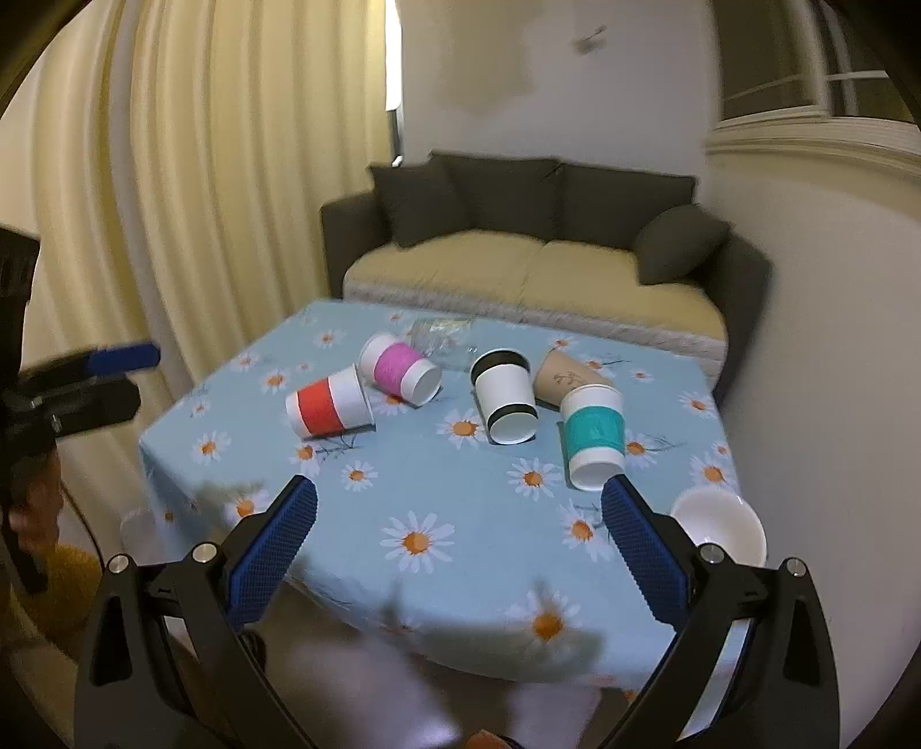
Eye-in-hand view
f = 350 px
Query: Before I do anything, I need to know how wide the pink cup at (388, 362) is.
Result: 0.065 m
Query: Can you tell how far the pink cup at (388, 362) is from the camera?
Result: 0.433 m
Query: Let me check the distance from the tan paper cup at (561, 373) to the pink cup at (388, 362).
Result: 0.210 m
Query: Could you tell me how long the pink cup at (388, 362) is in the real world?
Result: 0.110 m
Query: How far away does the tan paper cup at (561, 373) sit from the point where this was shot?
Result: 0.406 m
